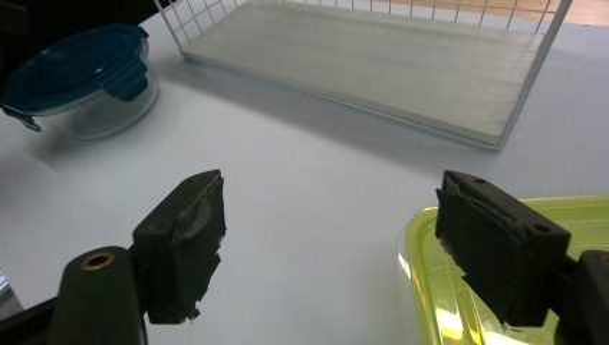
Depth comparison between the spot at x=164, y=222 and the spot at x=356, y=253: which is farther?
the spot at x=356, y=253
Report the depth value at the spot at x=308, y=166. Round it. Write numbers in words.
twenty-seven centimetres
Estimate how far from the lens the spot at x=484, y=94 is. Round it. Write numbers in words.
twenty-seven centimetres
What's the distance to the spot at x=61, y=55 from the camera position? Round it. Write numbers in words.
thirty-four centimetres
